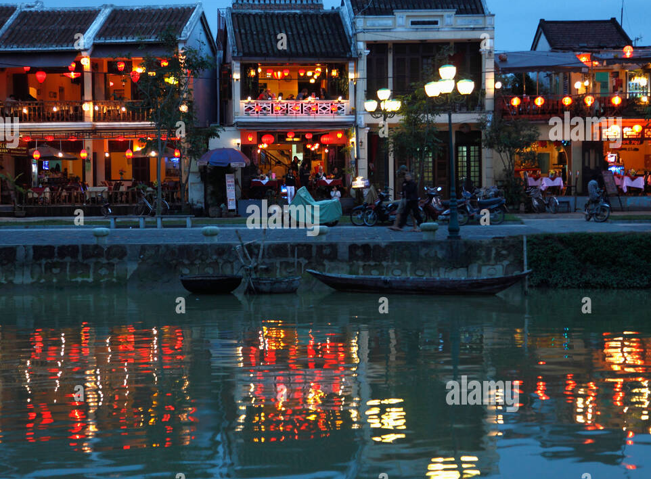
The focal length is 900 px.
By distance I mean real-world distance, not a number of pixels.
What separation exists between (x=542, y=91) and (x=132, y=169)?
1640 cm

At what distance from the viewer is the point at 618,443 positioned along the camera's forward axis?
26.2ft

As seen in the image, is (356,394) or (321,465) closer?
(321,465)

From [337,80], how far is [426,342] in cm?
2173

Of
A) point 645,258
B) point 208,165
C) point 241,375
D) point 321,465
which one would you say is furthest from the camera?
point 208,165

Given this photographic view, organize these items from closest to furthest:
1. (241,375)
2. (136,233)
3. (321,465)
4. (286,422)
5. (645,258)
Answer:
1. (321,465)
2. (286,422)
3. (241,375)
4. (645,258)
5. (136,233)

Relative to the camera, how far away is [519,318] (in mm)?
16025

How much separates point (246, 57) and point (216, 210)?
230 inches

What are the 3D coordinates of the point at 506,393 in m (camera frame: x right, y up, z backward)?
(1.99, -1.70, -9.98)

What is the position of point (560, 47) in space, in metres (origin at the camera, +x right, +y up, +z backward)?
(9.50, 7.76, -36.90)

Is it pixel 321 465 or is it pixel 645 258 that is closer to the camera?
pixel 321 465

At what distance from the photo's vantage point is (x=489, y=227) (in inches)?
946

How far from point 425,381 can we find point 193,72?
736 inches

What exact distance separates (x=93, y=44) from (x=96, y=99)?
7.12 feet

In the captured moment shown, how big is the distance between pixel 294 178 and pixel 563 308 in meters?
16.3

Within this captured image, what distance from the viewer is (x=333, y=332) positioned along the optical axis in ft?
48.0

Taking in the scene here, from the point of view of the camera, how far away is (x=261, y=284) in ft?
62.9

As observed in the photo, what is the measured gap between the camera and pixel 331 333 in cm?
1455

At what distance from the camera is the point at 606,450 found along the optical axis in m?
7.77

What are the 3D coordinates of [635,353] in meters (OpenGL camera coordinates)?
(4.28, -1.58, -12.60)

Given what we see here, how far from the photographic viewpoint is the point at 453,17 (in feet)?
111

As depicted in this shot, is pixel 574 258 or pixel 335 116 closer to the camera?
pixel 574 258

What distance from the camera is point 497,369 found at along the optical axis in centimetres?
1151
